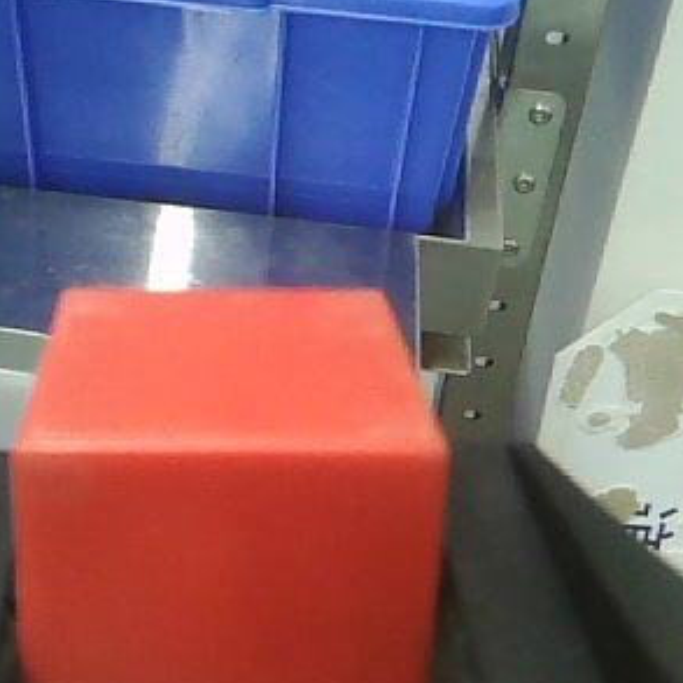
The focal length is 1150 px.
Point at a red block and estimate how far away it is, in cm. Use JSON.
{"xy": [231, 451], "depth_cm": 8.4}
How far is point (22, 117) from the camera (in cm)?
61.6
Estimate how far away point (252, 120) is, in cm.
59.8
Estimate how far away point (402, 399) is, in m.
0.092
